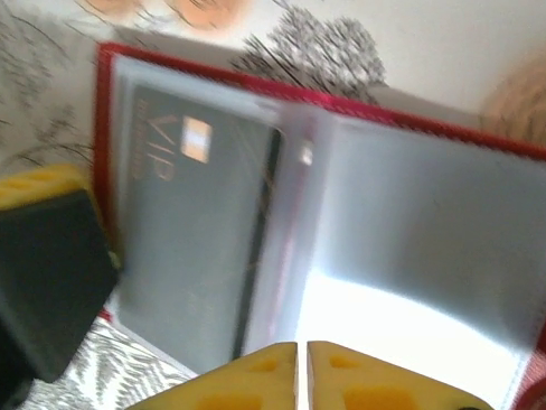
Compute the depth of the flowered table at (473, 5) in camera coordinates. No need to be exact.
About 9 centimeters
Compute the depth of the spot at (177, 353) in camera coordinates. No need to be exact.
About 15 centimeters
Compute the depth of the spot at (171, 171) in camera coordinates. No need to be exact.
About 13 centimeters
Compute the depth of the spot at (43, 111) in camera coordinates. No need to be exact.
About 17 centimeters
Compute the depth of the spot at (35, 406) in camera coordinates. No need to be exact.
About 22 centimeters
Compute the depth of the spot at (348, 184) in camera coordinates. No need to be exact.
About 12 centimeters
